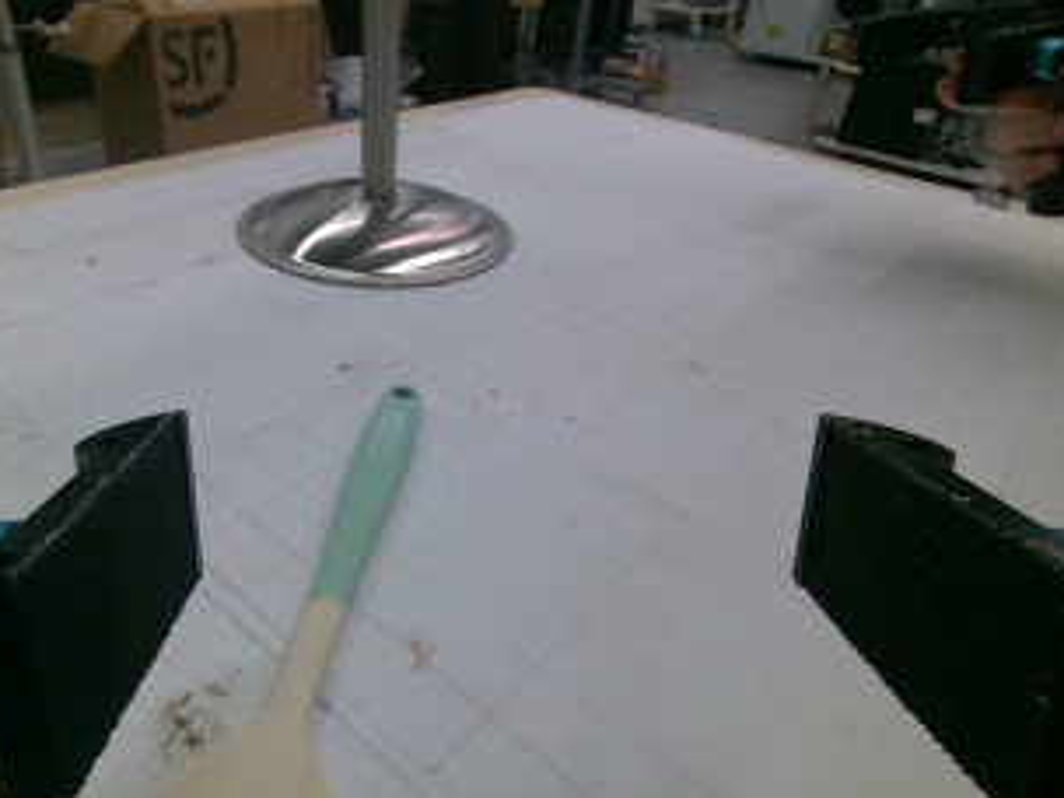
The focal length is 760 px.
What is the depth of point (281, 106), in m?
2.030
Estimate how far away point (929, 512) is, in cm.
7.5
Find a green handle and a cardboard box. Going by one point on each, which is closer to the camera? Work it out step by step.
Green handle: pixel (383, 446), depth ≈ 25.2 cm
Cardboard box: pixel (204, 61), depth ≈ 179.9 cm
Depths: 25.2 < 179.9
Closer to the camera: green handle
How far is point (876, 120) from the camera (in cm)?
278.8
